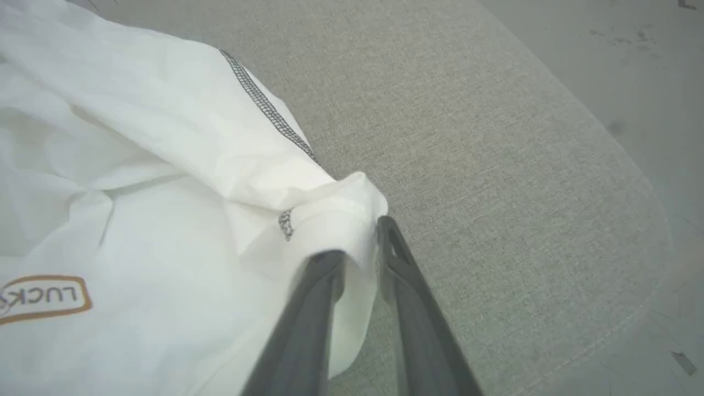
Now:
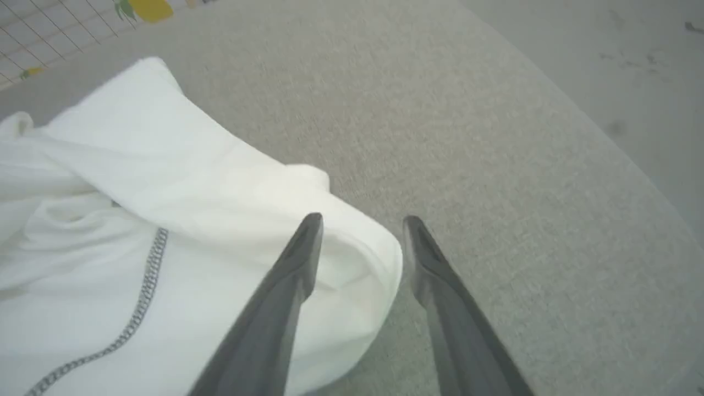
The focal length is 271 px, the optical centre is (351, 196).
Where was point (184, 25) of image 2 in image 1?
out of view
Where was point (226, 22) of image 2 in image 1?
out of view
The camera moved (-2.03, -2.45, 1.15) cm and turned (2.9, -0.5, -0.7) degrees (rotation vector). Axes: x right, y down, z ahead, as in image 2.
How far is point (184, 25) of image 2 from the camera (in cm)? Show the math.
Same point in image 1: out of view, so can't triangulate
Estimated depth ≈ 28.4 cm
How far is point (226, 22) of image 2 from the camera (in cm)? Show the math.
Same point in image 1: out of view, so can't triangulate
Estimated depth ≈ 27.3 cm
